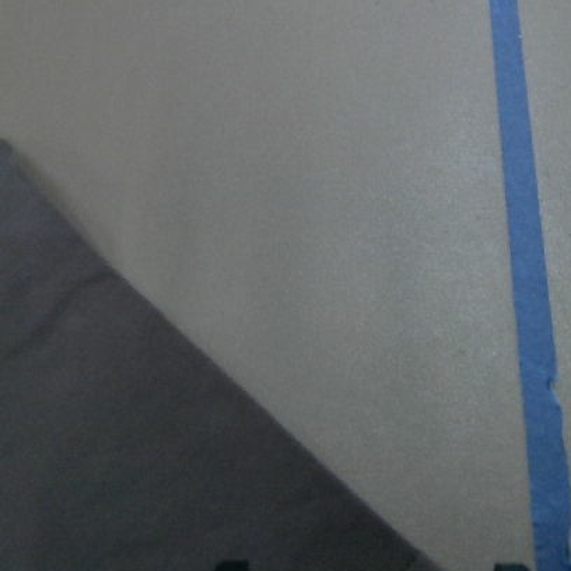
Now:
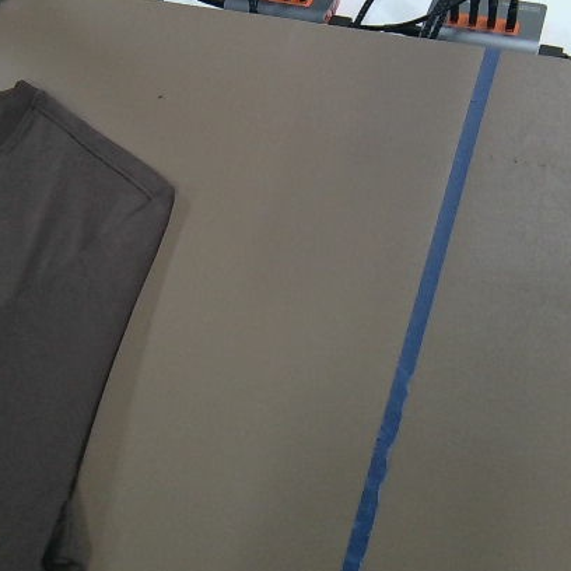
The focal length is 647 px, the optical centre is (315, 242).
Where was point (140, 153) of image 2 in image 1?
out of view
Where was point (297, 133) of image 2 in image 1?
[216, 24]
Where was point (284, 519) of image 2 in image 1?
out of view
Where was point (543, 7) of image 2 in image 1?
out of view
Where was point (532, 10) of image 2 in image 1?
out of view
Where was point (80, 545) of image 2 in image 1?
out of view
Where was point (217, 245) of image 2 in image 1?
[103, 219]
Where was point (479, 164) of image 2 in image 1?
[533, 9]
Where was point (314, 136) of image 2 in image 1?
[246, 23]
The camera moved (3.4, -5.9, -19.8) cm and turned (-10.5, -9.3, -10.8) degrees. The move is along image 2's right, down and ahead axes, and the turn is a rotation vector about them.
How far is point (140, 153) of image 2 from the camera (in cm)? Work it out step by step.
Match in image 1: out of view, so can't triangulate
Depth ≈ 44.6 cm
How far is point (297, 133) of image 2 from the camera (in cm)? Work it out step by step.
Match in image 1: (216, 24)
Lens distortion: small
Without the rotation = (216, 24) rotated by (10.5, 9.3, 10.8) degrees = (375, -122)
Shift in y = -122 − 133 = -255 px
Pixels from centre = -122 − 242 = -364 px
Depth = (focal length × move down − pixels from centre × move ahead) ÷ shift = (647 × (-5.9) − (-364) × (-19.8)) ÷ (-255) = (-3817.3 − 7207.2) ÷ (-255) = -11024.5 ÷ (-255) = 43.2 cm
